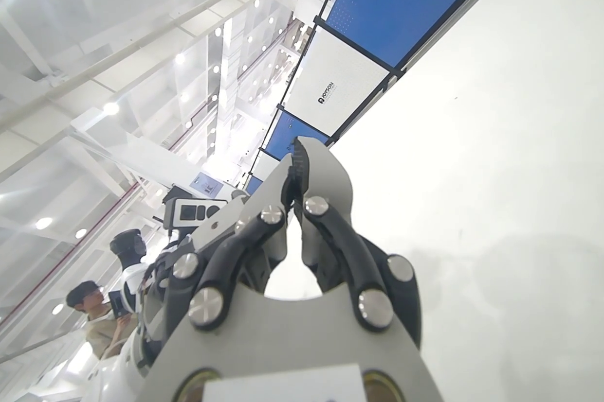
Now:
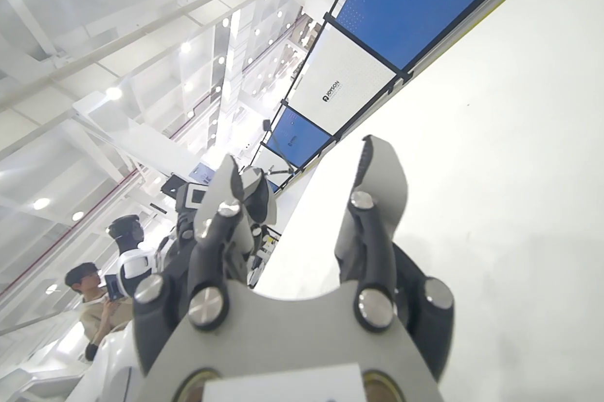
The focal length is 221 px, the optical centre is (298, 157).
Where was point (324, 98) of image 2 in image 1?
[320, 100]
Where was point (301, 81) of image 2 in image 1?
[295, 84]
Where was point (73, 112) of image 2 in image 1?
[71, 130]
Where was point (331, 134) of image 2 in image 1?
[329, 136]
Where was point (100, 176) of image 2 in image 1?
[101, 192]
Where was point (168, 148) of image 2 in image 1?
[167, 160]
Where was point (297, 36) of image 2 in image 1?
[289, 41]
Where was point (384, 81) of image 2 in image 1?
[378, 80]
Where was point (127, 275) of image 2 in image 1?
[131, 291]
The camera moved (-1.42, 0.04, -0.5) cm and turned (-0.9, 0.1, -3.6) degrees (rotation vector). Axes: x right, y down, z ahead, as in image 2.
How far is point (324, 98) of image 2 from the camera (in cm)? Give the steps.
Match in image 1: (320, 100)
Lens distortion: small
With the camera's turn undone = (320, 100) rotated by (0.9, -0.1, 3.6) degrees = (323, 98)
Shift in x = 323 - 324 = -1 px, too small to triangulate
Estimated depth ≈ 304.3 cm
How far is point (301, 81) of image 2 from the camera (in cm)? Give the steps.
Match in image 1: (295, 84)
Lens distortion: small
With the camera's turn undone = (295, 84) rotated by (0.9, -0.1, 3.6) degrees = (299, 80)
Shift in x = 299 - 301 = -2 px, too small to triangulate
Estimated depth ≈ 296.2 cm
